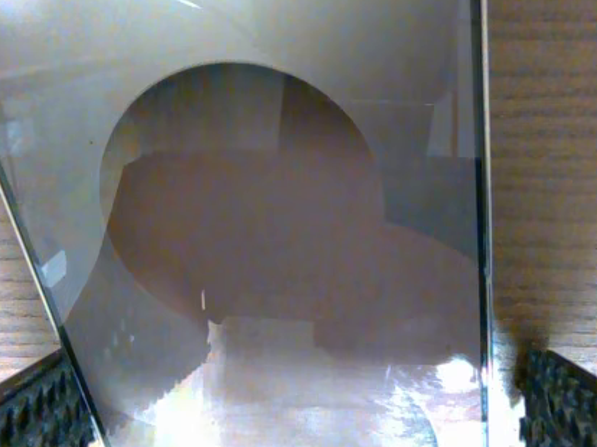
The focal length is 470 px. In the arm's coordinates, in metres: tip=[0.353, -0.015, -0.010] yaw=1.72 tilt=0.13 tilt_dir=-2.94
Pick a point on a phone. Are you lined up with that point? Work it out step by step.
Phone: pixel (276, 137)
Going straight down, the gripper lands at: (318, 374)
Gap right in the image: about -0.008 m
Gap up in the image: about 0.049 m
Image right, in the arm's axes = (cos(yaw), sin(yaw)) = (cos(1.72), sin(1.72)) = (-0.149, 0.989)
Image up, in the arm's axes = (-sin(yaw), cos(yaw)) = (-0.989, -0.149)
Move = gap right * image right + gap up * image up = -0.008 * (-0.149, 0.989) + 0.049 * (-0.989, -0.149) = (-0.047, -0.015) m
Goal = tip + move = (0.353, -0.015) + (-0.047, -0.015) = (0.306, -0.030) m
Distance to move = sqrt((-0.047)^2 + (-0.015)^2) = 0.049 m
Lined up (within 0.02 m)? 0.049 >= 0.02, so no
